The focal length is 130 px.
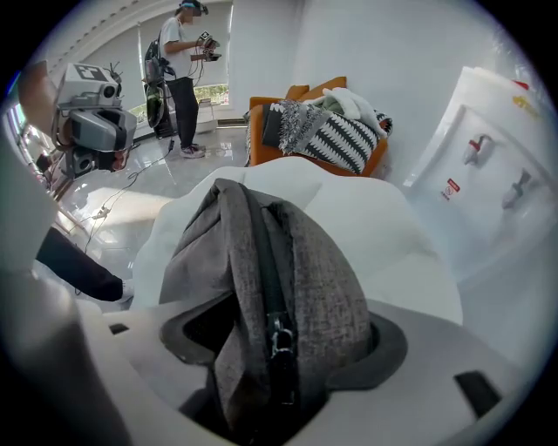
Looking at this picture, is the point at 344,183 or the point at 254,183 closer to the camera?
the point at 344,183

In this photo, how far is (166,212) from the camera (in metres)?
0.397

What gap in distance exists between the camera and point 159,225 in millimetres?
372

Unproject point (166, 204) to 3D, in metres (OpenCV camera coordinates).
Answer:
(-0.437, -0.085, 0.418)

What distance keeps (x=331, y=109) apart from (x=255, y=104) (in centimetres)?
144.0

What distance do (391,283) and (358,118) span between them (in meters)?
0.623

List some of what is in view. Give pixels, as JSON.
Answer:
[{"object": "water dispenser", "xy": [488, 147]}]

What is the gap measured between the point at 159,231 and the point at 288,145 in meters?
0.542

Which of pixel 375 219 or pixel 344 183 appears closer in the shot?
pixel 375 219

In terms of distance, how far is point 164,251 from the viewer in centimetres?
34.0

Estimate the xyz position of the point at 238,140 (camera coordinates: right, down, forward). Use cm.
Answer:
(-54.7, -115.7, 156.4)

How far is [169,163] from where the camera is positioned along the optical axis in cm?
116.0

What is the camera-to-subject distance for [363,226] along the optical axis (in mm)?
200

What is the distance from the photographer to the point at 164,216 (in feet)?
1.273

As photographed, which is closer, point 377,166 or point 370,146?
point 370,146

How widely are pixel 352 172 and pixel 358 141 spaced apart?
0.460ft

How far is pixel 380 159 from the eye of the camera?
0.556m

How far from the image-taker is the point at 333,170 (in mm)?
550
